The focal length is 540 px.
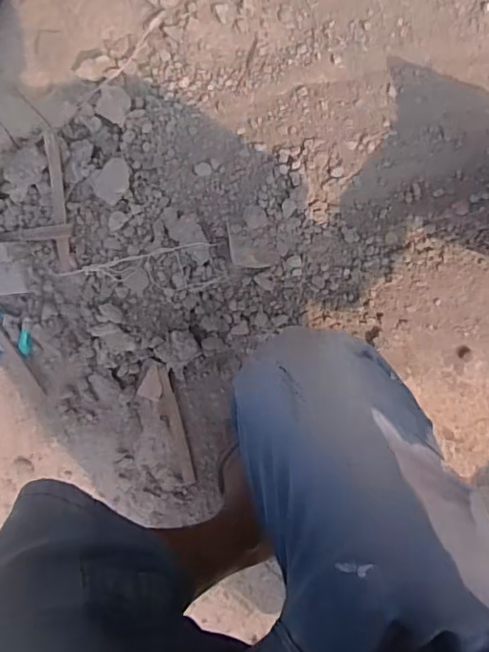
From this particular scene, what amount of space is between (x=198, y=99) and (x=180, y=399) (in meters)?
0.428

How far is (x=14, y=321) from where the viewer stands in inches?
31.85

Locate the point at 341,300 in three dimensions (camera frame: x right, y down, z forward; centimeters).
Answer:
(13.4, -3.6, 74.8)

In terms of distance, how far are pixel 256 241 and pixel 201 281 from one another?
10.2 cm

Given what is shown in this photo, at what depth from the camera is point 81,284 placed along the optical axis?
76.2 centimetres

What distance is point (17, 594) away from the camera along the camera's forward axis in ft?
1.244

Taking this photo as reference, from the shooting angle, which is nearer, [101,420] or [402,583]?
[402,583]

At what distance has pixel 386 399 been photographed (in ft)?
1.640

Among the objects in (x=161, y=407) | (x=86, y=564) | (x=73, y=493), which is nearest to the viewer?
(x=86, y=564)

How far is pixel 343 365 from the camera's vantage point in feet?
1.602

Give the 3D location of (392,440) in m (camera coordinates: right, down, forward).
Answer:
(0.127, 0.099, 0.469)

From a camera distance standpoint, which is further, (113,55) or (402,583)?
(113,55)

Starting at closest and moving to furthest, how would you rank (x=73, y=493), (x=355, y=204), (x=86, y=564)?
1. (x=86, y=564)
2. (x=73, y=493)
3. (x=355, y=204)

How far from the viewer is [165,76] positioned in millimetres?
741

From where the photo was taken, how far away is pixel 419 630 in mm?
436

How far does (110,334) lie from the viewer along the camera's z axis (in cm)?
78.0

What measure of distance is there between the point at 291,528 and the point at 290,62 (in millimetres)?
588

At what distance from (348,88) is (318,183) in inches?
5.15

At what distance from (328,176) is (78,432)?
0.530m

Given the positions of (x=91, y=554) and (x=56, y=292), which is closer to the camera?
(x=91, y=554)

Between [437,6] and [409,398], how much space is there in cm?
52.5

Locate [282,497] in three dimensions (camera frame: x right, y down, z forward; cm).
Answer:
(3.4, 15.3, 48.8)

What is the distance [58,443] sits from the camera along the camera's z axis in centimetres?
84.4
